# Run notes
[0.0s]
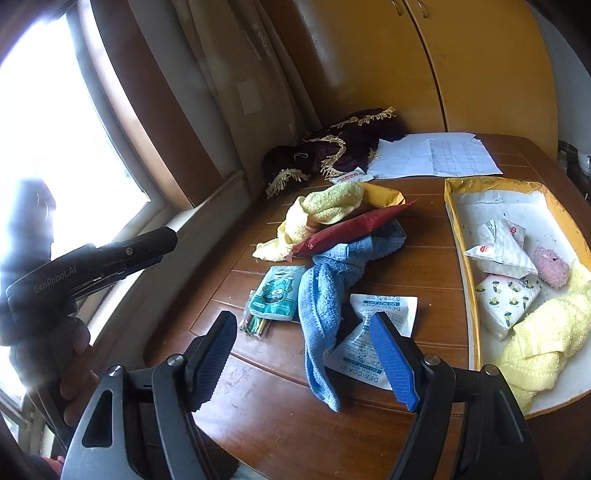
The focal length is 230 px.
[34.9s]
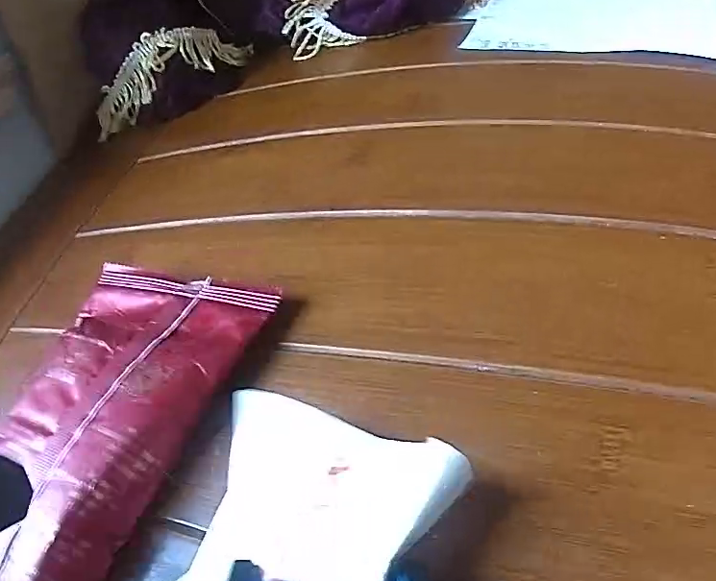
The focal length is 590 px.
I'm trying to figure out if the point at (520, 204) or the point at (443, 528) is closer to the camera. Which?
The point at (443, 528).
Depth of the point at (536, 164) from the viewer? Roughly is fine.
0.22 metres.
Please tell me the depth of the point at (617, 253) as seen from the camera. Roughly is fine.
0.18 metres.
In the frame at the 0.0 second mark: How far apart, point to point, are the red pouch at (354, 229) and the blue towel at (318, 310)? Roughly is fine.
0.10 metres.
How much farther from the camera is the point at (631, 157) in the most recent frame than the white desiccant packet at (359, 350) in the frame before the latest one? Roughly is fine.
0.03 metres.
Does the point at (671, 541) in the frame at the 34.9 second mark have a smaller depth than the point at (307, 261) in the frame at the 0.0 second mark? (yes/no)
Yes.
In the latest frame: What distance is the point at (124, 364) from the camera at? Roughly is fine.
0.18 metres.
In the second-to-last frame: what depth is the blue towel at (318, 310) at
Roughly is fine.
0.21 metres.
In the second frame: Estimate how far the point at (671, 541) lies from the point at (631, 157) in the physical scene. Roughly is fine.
0.15 metres.
